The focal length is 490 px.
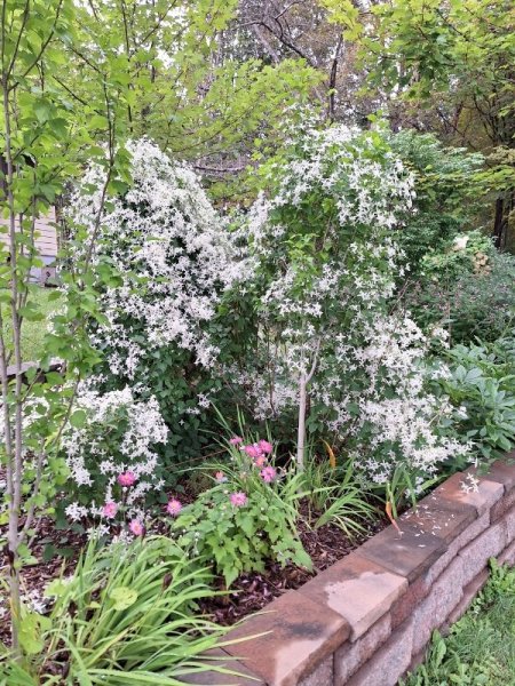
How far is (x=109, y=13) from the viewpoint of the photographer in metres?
2.96

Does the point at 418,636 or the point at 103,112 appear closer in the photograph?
the point at 103,112

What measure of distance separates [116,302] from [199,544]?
1.29 metres

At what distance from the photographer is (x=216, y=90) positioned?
11.4ft

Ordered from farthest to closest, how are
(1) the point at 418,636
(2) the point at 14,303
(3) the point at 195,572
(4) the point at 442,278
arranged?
(4) the point at 442,278, (1) the point at 418,636, (3) the point at 195,572, (2) the point at 14,303

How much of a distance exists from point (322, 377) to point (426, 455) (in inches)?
24.8

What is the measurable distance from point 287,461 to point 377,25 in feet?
11.4

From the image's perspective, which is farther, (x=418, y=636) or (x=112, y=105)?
(x=418, y=636)

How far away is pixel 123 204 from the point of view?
2.61m

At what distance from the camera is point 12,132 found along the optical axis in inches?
56.8

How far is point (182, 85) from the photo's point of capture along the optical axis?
3.32 m

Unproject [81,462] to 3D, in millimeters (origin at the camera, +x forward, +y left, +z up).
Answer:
(2006, 721, -491)

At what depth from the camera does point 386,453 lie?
2359 millimetres

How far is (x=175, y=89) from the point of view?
10.8 ft

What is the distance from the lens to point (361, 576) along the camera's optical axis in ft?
5.59

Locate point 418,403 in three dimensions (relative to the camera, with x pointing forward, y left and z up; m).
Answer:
(2.41, -0.79, -0.30)

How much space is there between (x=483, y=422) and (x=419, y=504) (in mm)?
898

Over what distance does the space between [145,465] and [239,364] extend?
3.05 ft

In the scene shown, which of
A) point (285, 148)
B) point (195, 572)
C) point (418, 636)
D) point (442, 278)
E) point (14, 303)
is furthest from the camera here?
point (442, 278)

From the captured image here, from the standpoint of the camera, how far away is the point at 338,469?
245 centimetres

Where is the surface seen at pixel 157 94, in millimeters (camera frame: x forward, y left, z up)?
(3225, 661, 1642)

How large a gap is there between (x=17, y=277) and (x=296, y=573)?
56.2 inches

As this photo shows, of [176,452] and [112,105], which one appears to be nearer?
[112,105]
